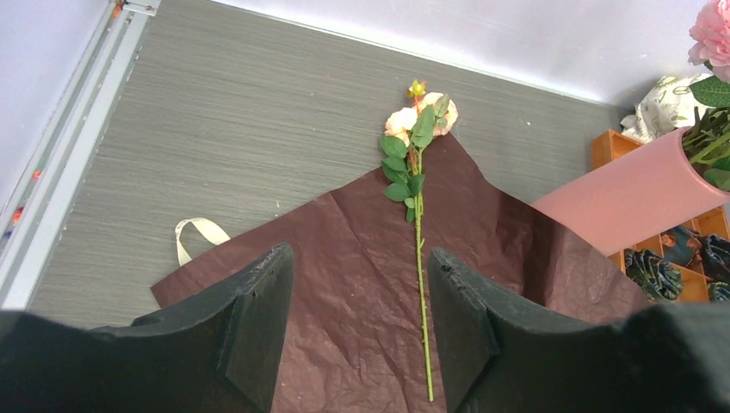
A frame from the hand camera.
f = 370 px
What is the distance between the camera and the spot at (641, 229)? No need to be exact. ~44 cm.
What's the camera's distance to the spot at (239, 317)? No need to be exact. ~8 cm.
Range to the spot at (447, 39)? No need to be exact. ~73 cm.
